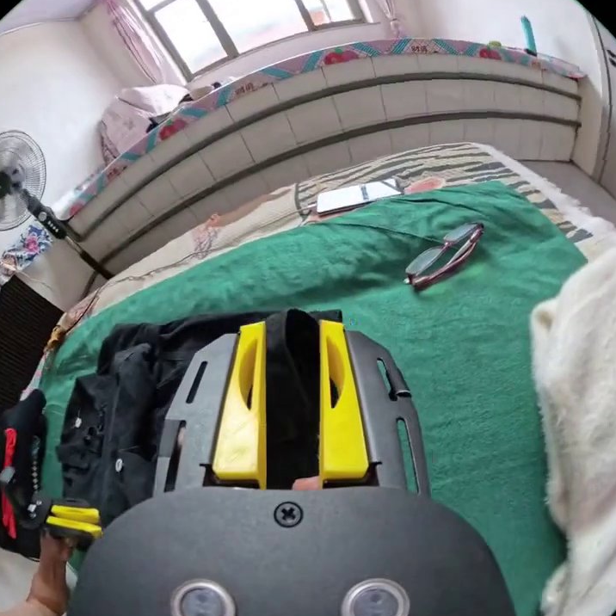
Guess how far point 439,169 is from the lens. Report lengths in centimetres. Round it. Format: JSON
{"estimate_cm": 42}
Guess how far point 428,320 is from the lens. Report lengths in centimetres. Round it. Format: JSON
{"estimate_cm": 25}
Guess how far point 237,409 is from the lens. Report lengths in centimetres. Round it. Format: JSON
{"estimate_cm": 7}
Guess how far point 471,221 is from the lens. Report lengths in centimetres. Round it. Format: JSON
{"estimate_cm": 30}
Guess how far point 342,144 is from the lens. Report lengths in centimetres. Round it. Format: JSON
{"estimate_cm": 94}
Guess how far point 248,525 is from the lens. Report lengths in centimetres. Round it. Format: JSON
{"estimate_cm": 4}
